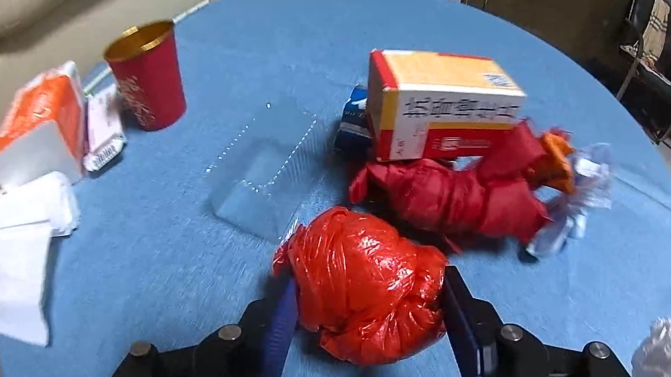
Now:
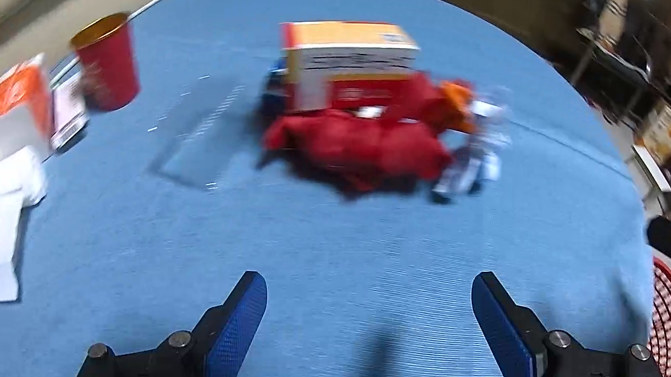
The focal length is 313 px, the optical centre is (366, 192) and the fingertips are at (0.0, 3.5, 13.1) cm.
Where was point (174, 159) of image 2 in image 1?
[233, 201]
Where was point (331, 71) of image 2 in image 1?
[431, 118]
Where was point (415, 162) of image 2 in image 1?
[515, 224]
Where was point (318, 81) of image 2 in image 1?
[415, 127]
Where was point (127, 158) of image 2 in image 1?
[175, 193]
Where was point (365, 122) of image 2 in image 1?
[464, 177]
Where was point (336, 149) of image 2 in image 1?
[433, 209]
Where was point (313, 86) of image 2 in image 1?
[409, 133]
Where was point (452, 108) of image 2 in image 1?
[557, 166]
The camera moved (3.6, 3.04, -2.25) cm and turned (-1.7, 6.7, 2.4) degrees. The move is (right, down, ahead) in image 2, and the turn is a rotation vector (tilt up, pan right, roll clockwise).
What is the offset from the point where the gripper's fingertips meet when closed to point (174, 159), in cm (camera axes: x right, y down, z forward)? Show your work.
In image 1: (233, 201)
Lens distortion: too large to triangulate
Depth: about 21.2 cm
Right of the camera: about -15.1 cm
Down from the camera: about -2.6 cm
From the fingertips = (right, down, depth) - fingertips = (-15.1, -2.6, 21.2) - (0.0, 3.5, 13.1) = (-15.1, -6.1, 8.1) cm
If I closed now, would that point be between the fingertips? no
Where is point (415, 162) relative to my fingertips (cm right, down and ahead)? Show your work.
In image 1: (515, 224)
Lens distortion: too large to triangulate
Depth: about 20.5 cm
Right of the camera = (x - centre x) * depth / focal length = (415 - 366) * 20.5 / 313 = 3.2 cm
Down from the camera = (y - centre y) * depth / focal length = (162 - 192) * 20.5 / 313 = -2.0 cm
From the fingertips = (right, down, depth) - fingertips = (3.2, -2.0, 20.5) - (0.0, 3.5, 13.1) = (3.2, -5.5, 7.4) cm
If I closed now, would that point be between the fingertips? no
